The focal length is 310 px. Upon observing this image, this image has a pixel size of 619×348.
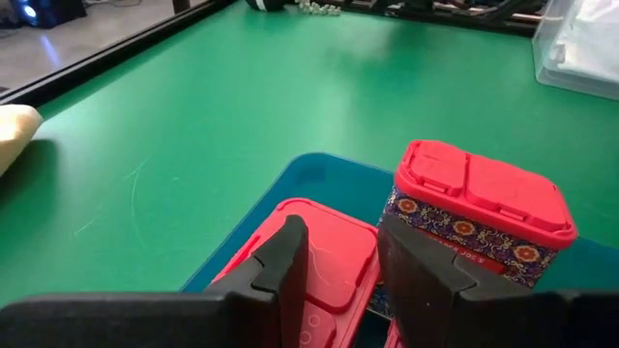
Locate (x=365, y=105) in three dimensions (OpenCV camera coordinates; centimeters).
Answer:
(5.0, -6.7, 29.7)

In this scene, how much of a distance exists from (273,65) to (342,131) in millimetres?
130

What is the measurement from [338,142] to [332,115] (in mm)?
37

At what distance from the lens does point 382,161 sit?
0.246 metres

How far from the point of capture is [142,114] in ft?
0.890

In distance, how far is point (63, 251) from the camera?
0.181 meters

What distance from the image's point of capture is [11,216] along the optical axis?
0.640 ft

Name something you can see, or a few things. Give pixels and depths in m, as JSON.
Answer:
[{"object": "red-lidded patterned spice cans", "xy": [479, 209], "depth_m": 0.106}, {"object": "blue plastic bin", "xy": [319, 174], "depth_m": 0.234}]

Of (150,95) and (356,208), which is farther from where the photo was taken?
(150,95)

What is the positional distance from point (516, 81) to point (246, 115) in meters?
0.296

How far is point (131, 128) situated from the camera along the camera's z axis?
25.8 cm

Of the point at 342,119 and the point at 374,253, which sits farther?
the point at 342,119

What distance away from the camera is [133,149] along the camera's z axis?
0.242 meters

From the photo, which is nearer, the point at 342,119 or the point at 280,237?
the point at 280,237

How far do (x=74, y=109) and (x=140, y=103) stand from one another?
0.054 m

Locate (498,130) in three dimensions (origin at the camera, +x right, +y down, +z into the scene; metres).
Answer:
(0.169, -0.042, 0.281)

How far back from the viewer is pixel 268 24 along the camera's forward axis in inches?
16.33

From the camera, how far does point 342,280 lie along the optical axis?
96 mm
